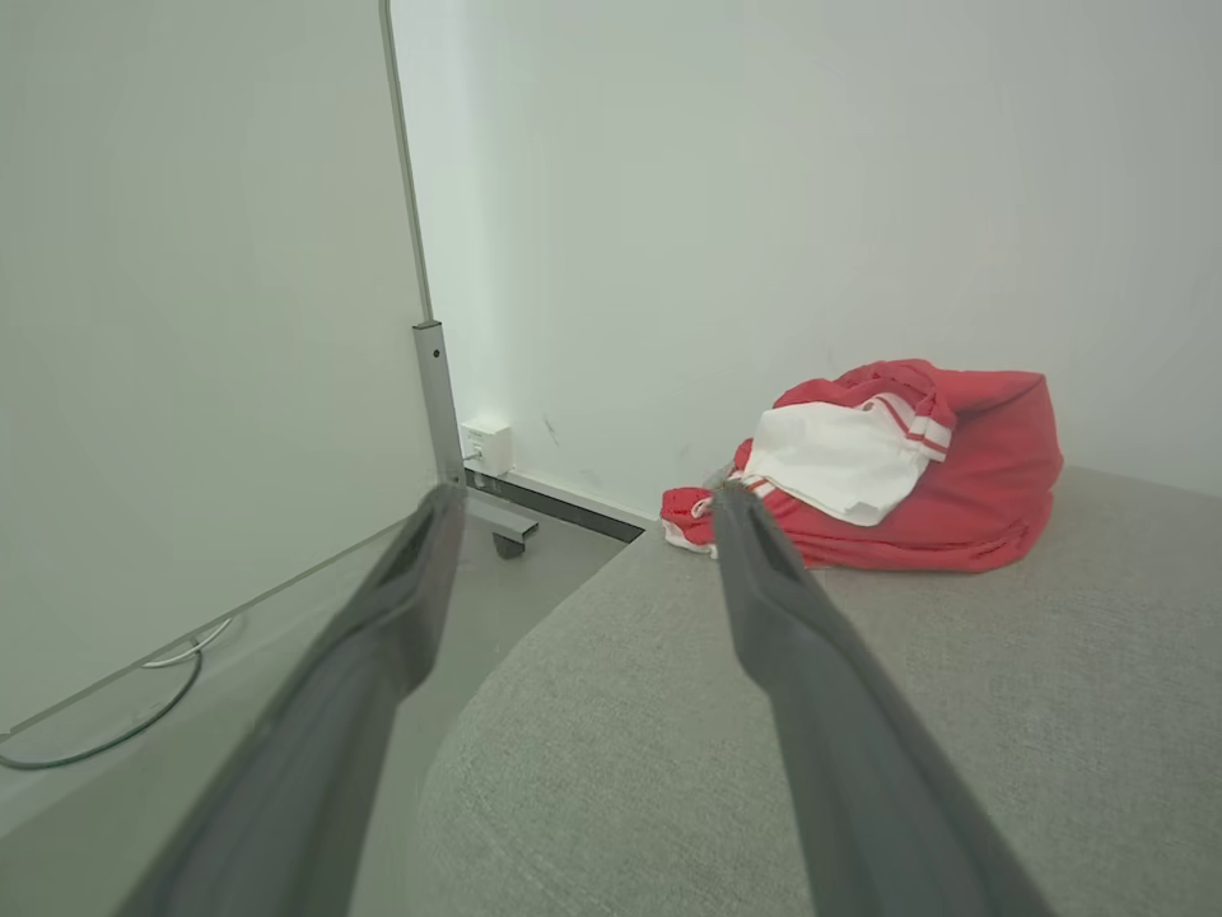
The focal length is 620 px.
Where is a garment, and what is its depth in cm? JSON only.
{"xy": [928, 456], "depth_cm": 32.9}
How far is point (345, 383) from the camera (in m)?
0.841
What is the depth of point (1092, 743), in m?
0.256
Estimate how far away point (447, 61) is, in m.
0.847
